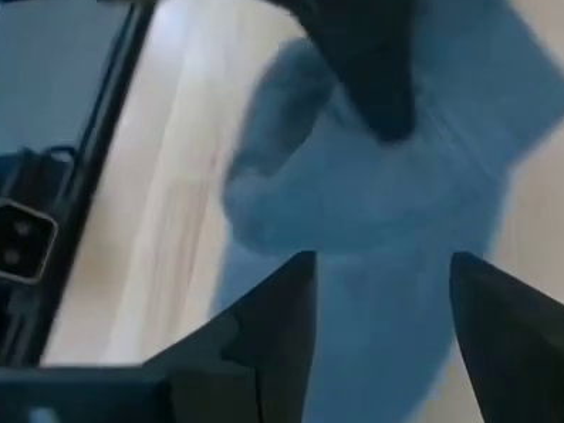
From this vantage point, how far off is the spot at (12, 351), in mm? About 316 millimetres from the camera.
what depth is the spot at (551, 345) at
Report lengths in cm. Close to 6.0 centimetres.
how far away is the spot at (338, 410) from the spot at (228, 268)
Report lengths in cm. approx 10.7 centimetres
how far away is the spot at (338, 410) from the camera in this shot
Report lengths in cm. It's about 22.0 centimetres away.
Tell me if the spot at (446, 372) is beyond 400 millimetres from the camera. No
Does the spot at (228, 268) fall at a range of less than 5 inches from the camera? No
